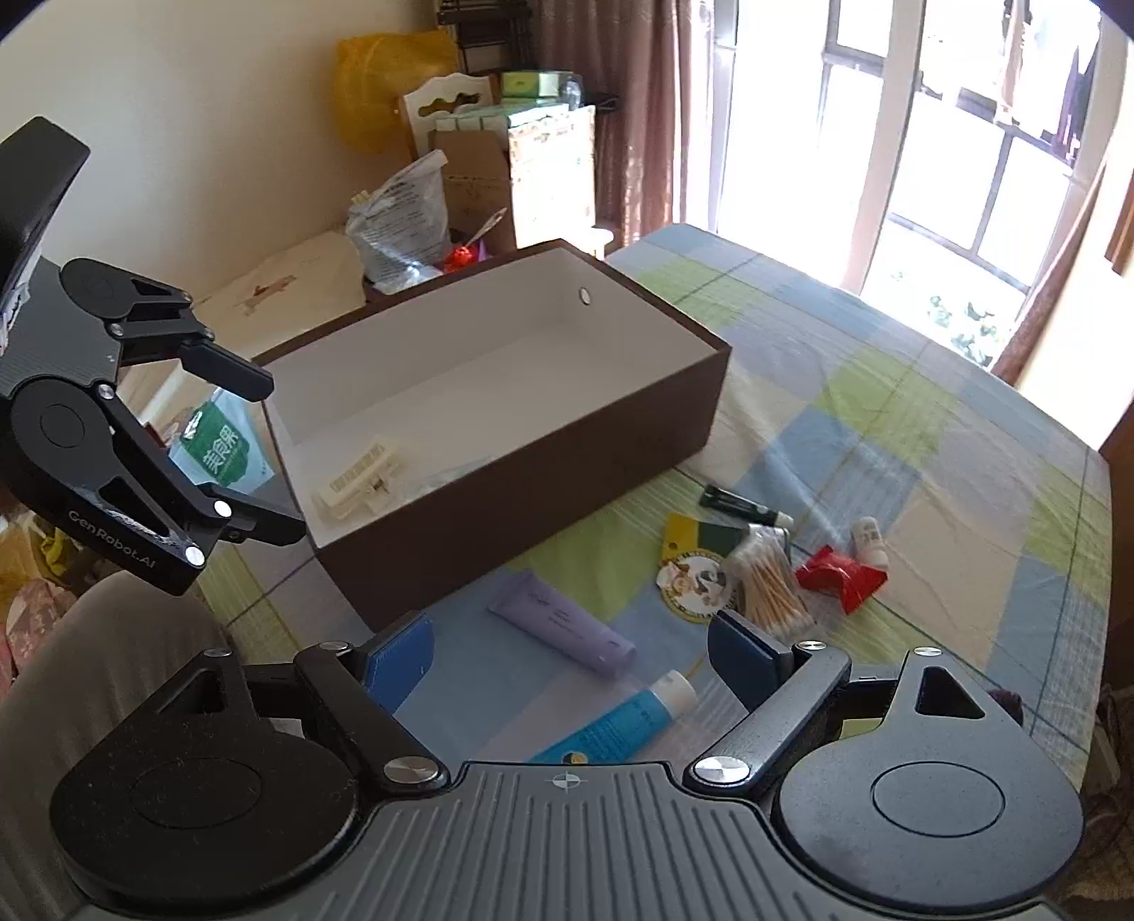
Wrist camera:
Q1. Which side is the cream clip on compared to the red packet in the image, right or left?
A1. Left

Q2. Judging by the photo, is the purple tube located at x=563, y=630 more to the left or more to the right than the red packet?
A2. Left

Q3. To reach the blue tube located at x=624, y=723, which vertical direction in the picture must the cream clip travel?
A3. Down

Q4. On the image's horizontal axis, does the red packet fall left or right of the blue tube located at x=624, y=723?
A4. Right

